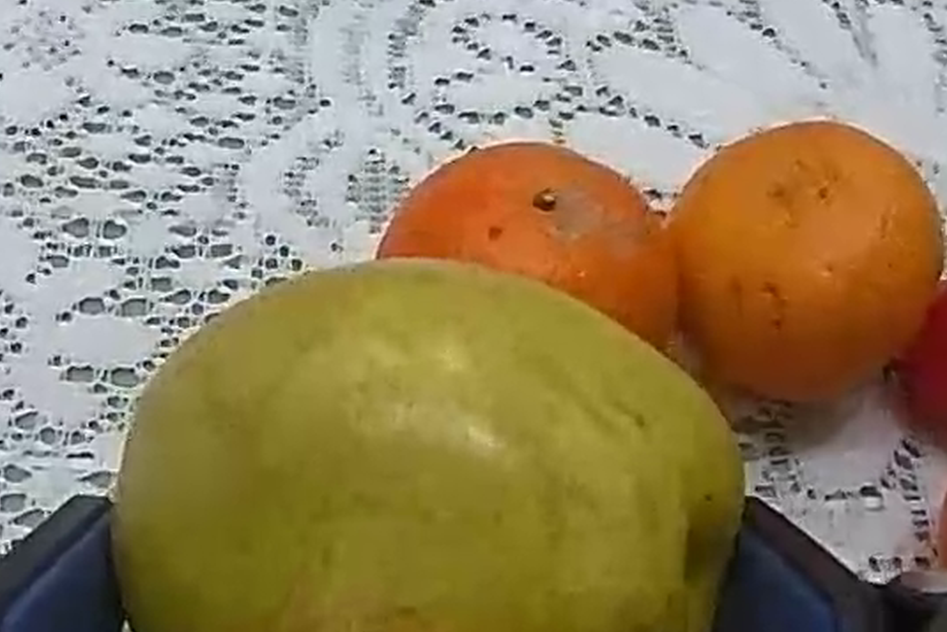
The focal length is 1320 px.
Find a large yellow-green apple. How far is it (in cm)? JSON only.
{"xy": [423, 523], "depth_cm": 11.9}
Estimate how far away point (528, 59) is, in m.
0.27
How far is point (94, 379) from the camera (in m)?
0.20
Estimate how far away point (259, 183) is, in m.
0.23
